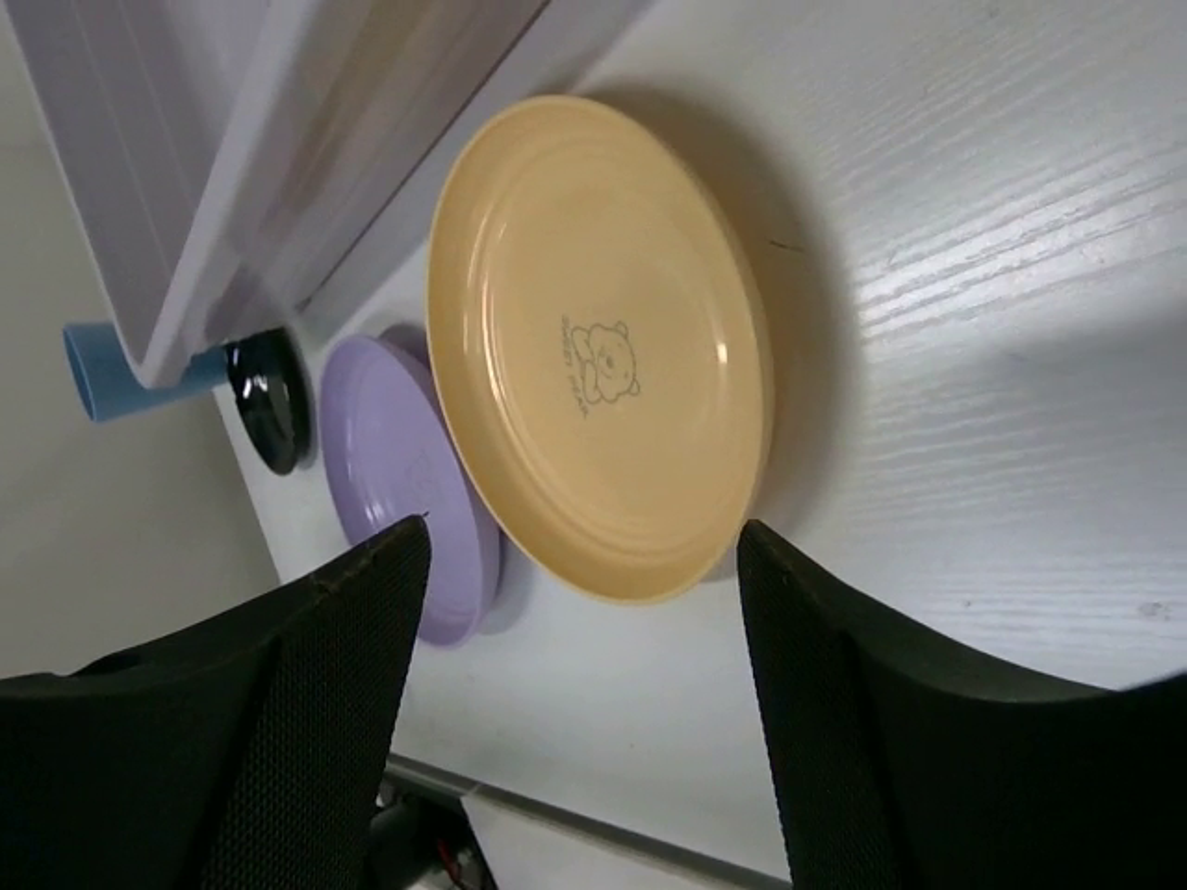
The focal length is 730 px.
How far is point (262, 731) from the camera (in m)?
0.079
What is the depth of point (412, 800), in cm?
61.1
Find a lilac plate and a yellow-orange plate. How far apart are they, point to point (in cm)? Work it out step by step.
Lilac plate: pixel (394, 468), depth ≈ 48.7 cm
Yellow-orange plate: pixel (599, 347), depth ≈ 30.3 cm
Gap across the image ≈ 15.2 cm
Depth gap = 48.7 - 30.3 = 18.4 cm
Straight-line distance = √(gap across the image² + depth gap²) = √(15.2² + 18.4²) = 23.9 cm
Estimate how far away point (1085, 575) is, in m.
0.189
